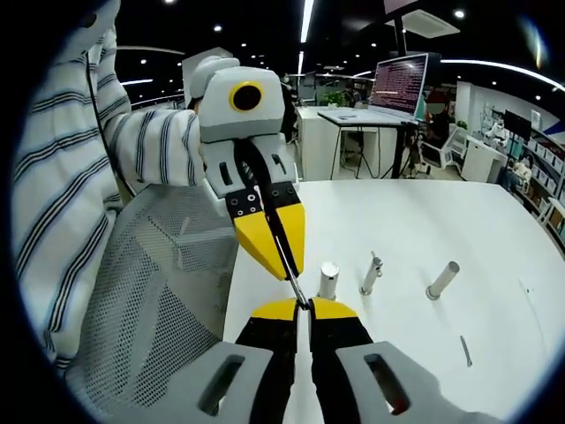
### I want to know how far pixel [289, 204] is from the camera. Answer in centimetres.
Approximately 13.3 cm.

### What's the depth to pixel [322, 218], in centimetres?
Its depth is about 36.8 cm.

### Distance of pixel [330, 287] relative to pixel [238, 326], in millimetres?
125 mm or so.

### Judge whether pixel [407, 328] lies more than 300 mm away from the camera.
no

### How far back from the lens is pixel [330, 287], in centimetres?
Depth: 19.9 cm.

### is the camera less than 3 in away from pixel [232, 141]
no

